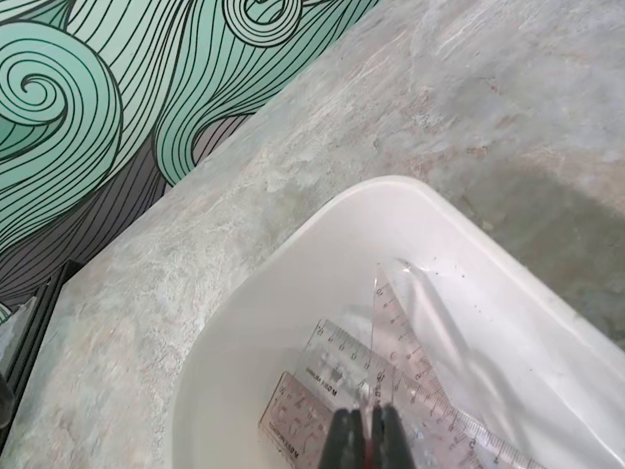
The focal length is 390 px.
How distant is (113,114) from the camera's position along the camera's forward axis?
56.2 cm

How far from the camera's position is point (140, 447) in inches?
12.99

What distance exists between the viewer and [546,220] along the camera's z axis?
0.189 m

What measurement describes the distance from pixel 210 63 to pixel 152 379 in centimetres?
38.5

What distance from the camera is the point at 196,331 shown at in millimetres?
360

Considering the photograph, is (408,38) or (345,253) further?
(408,38)

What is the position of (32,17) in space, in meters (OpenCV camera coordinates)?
(-0.321, -0.237, 0.480)

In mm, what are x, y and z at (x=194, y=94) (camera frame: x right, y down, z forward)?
(-165, -188, 570)

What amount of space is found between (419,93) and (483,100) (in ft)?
0.220

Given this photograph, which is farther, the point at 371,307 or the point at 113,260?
the point at 113,260

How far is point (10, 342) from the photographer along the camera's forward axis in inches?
24.94

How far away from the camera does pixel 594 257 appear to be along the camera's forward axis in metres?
0.166

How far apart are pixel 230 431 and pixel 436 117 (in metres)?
0.237

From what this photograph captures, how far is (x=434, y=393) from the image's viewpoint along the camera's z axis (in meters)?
0.179

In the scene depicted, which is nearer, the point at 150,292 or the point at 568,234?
the point at 568,234

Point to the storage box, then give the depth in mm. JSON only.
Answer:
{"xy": [396, 186], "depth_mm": 190}

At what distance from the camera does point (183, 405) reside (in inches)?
8.52

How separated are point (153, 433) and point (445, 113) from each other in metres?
0.320
